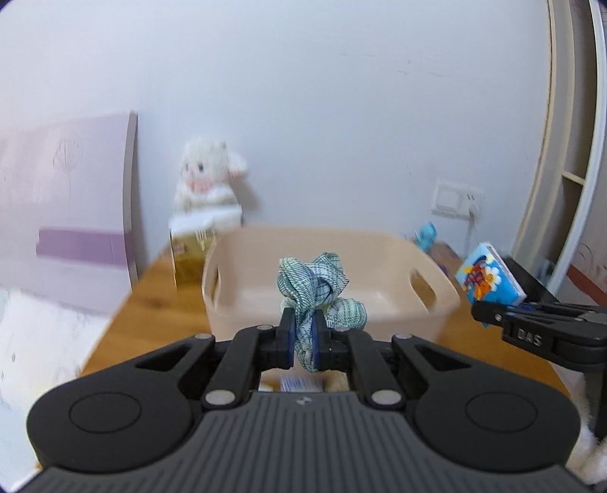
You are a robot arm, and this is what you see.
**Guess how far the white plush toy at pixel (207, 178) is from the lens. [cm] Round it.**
About 54 cm

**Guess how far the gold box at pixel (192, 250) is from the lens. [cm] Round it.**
About 44 cm

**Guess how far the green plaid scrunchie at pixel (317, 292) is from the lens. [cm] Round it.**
About 15 cm

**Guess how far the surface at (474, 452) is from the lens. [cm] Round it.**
About 4 cm

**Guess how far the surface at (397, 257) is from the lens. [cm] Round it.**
About 45 cm

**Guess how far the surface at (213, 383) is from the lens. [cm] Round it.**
About 7 cm

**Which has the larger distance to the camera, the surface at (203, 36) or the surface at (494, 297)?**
The surface at (203, 36)

